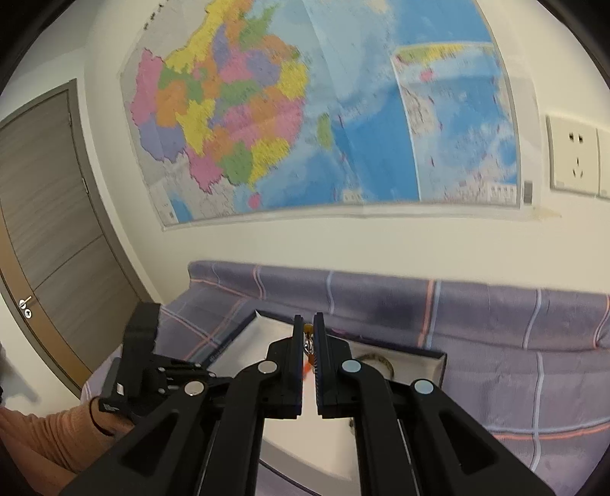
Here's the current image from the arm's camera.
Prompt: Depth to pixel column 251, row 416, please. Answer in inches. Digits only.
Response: 2.1

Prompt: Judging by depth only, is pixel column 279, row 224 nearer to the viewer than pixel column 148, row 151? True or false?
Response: true

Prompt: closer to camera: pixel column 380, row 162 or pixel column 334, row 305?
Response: pixel column 380, row 162

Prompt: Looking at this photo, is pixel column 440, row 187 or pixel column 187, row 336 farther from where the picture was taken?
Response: pixel column 187, row 336

